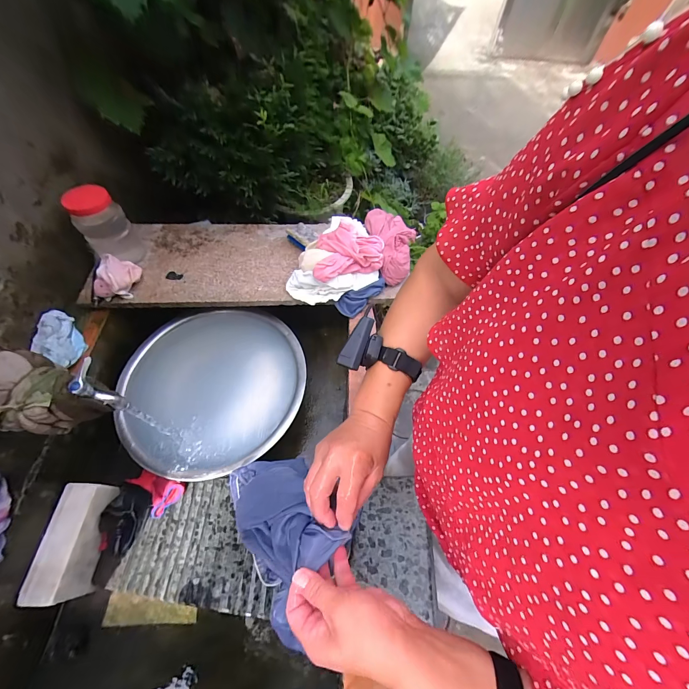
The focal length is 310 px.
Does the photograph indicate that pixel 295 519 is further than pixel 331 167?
No

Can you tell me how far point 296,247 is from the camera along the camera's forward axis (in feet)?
2.79

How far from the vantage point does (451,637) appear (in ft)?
0.89

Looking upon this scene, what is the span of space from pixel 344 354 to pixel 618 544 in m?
0.29

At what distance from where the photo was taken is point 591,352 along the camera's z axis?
0.553 feet

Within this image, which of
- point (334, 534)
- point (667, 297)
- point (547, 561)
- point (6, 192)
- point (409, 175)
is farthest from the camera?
point (409, 175)

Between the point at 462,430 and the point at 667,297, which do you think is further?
the point at 462,430

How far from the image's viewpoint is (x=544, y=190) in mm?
212

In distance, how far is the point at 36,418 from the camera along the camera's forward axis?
433 millimetres

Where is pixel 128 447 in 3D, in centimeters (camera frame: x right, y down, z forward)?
(-48.2, 22.8, 68.2)

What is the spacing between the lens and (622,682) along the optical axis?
0.483 ft

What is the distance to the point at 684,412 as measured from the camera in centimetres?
12.9

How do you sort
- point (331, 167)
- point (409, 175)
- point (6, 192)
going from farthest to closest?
point (409, 175) → point (331, 167) → point (6, 192)

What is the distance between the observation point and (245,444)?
70.1 cm

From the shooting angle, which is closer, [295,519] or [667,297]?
[667,297]

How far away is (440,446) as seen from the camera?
0.30 meters

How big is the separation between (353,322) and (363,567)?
0.49m

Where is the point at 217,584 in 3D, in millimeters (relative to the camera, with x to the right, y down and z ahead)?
(-224, 421, 537)

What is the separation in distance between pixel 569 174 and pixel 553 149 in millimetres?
28

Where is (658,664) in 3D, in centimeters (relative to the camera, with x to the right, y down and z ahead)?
(13.8, 14.0, 13.5)

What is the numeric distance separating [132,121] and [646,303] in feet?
3.69

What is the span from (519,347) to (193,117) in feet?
3.25

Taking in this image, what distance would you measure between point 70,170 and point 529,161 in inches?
38.02
